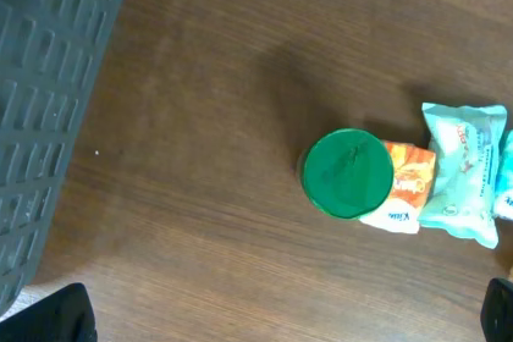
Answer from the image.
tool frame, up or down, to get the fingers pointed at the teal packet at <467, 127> Down.
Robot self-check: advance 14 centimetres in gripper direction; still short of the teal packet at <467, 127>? Yes.
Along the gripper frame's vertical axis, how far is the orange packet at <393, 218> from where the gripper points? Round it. 12 centimetres down.
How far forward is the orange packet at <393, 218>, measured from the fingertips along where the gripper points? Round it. Approximately 22 centimetres.
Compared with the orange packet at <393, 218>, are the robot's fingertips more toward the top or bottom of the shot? Bottom.
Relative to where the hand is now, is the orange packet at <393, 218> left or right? Right.
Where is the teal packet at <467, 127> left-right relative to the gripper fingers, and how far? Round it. 15 centimetres right.
